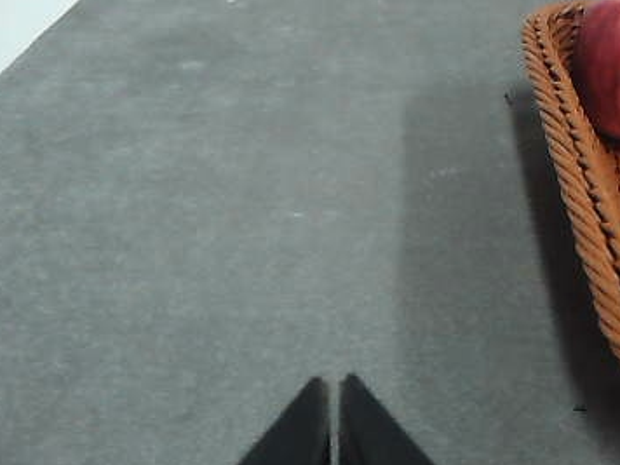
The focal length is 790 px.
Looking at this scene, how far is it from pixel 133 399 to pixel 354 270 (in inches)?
4.14

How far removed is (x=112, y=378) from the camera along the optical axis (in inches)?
11.52

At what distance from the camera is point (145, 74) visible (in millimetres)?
531

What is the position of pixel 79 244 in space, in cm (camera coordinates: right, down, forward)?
(-10.5, 0.5, 36.5)

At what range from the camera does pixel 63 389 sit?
11.42 inches

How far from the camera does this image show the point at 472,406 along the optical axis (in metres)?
0.269

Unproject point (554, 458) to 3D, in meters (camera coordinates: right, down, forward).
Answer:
(0.077, 0.071, 0.249)

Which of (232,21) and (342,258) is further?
(232,21)

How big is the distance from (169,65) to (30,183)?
0.533 feet

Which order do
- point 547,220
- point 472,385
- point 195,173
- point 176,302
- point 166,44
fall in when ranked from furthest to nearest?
1. point 166,44
2. point 195,173
3. point 547,220
4. point 176,302
5. point 472,385

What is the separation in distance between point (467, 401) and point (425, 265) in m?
0.077

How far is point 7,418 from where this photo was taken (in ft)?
0.921

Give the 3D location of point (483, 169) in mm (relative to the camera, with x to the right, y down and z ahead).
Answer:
(87, -32, 395)

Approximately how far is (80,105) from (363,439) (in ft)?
1.417

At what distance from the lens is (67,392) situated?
28.9cm

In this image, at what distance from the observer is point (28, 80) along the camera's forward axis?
1.751ft

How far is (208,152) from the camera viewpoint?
0.430m

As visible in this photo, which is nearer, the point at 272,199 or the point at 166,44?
the point at 272,199

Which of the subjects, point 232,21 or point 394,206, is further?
point 232,21

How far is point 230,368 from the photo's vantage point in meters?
0.293

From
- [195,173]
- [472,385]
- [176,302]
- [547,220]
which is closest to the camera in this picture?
[472,385]

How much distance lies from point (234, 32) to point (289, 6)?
6.8 centimetres

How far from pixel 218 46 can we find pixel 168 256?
257 millimetres
